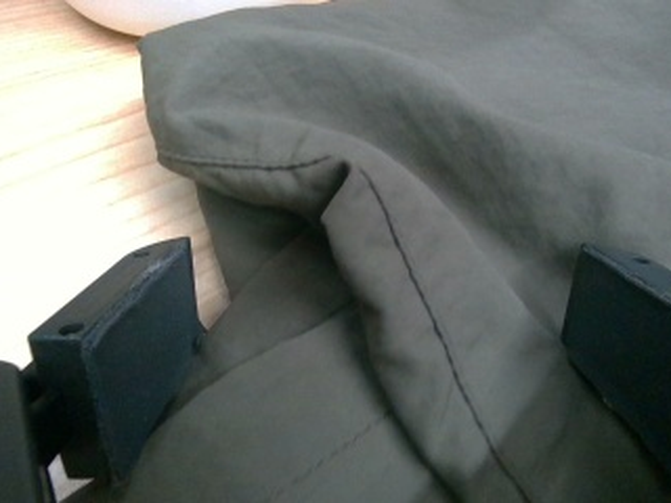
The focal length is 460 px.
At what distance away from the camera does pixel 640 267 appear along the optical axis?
0.255 ft

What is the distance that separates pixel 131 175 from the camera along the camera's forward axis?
11.8 centimetres

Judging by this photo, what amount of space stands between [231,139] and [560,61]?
0.125 metres

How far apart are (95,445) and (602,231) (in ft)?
0.327

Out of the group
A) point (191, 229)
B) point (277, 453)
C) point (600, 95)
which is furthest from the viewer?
point (600, 95)

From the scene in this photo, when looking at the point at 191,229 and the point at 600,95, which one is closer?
the point at 191,229

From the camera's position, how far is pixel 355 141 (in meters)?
0.089

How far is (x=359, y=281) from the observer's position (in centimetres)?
8.3

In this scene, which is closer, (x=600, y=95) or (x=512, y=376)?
(x=512, y=376)

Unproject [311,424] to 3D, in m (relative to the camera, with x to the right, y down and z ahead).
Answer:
(-0.004, 0.030, 0.080)

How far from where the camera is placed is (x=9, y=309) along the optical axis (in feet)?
0.321

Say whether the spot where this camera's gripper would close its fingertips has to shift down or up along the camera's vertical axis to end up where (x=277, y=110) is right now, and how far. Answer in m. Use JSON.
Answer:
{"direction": "up", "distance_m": 0.038}

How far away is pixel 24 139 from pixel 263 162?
2.98 inches

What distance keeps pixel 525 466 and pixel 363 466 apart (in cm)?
2.7

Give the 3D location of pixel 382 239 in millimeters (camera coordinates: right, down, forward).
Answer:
(9, -2, 84)

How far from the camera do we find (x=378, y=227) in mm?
85

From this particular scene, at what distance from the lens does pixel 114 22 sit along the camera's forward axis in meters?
0.135

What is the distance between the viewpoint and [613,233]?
0.093 meters

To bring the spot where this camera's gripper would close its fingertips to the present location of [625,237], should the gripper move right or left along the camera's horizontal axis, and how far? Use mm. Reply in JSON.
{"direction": "right", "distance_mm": 49}

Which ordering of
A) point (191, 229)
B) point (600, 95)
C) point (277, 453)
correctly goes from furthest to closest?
point (600, 95) > point (191, 229) > point (277, 453)

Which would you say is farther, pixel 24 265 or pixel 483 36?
pixel 483 36

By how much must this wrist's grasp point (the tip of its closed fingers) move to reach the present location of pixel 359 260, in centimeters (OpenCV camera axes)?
(-0.6, -0.6, -3.0)

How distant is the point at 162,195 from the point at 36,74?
0.192ft

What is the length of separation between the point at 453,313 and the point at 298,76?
0.191 ft

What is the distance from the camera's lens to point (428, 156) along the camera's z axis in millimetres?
97

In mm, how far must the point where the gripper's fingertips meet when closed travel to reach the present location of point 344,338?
29

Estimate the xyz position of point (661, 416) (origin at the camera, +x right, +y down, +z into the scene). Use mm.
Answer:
(50, 25, 69)
